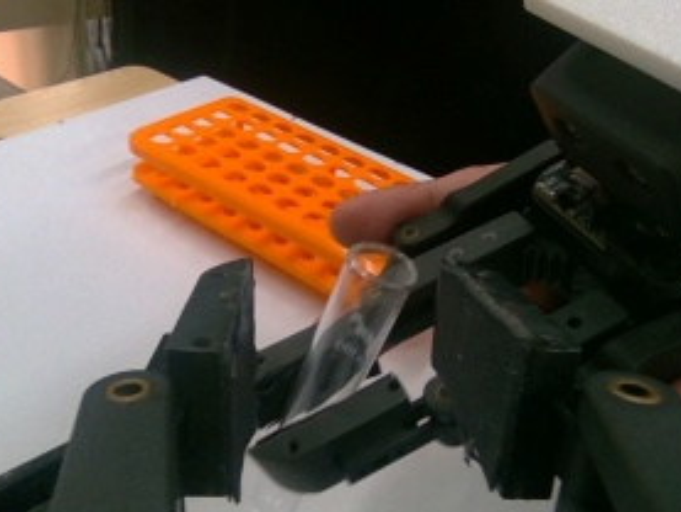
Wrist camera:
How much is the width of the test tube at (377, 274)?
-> 0.6 inches.
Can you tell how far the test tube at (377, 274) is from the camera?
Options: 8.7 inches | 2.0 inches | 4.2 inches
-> 4.2 inches
